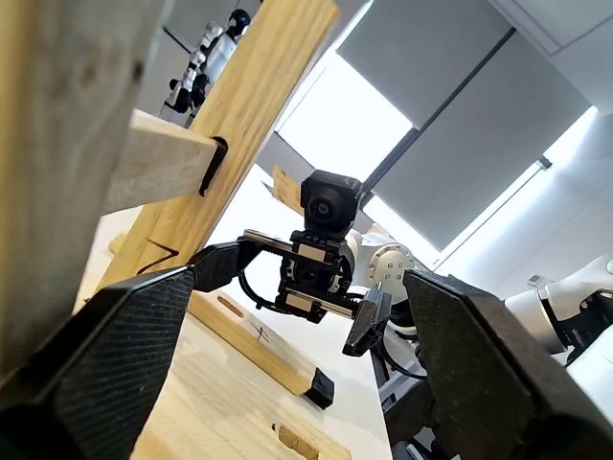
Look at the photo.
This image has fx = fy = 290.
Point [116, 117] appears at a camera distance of 0.066 meters.
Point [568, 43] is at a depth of 1.887 meters.
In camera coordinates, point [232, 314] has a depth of 0.267 meters.
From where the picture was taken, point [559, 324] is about 0.299 meters away.
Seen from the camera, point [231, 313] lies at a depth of 0.267 meters.
